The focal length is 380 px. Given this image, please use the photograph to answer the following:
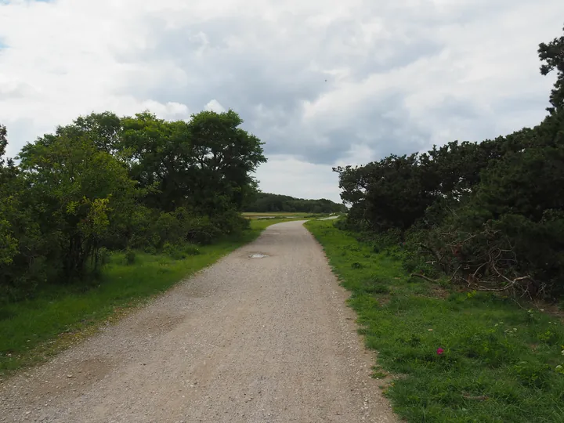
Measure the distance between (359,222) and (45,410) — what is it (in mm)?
27678

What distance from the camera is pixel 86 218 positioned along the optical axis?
9.23 metres

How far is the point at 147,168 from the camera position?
22.5 meters

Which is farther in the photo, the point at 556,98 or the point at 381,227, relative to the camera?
the point at 381,227

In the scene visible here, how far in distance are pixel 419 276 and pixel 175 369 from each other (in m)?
8.66

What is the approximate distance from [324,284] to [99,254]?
22.1 ft

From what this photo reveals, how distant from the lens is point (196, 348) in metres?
5.90

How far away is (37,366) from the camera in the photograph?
5.28 metres

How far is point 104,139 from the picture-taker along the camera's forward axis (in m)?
24.7

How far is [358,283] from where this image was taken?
1083 cm

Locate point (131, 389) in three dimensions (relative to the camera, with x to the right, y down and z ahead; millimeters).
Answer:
(-1791, 2128, 4535)

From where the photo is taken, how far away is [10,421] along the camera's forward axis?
387 centimetres

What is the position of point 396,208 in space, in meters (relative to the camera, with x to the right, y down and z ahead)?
(6.59, -0.16, 21.81)

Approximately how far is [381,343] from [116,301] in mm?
6141

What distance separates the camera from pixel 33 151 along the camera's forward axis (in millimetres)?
10859

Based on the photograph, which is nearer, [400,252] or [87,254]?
[87,254]

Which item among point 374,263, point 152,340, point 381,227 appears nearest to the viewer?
point 152,340

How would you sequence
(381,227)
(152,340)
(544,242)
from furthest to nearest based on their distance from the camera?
(381,227) → (544,242) → (152,340)

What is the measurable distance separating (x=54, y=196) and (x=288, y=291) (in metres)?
6.30

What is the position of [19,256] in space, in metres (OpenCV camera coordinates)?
(-5.81, 1.00, 8.42)

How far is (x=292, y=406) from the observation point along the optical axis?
4.17 m

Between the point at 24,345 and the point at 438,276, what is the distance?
10.4 m

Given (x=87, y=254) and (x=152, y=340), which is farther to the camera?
(x=87, y=254)
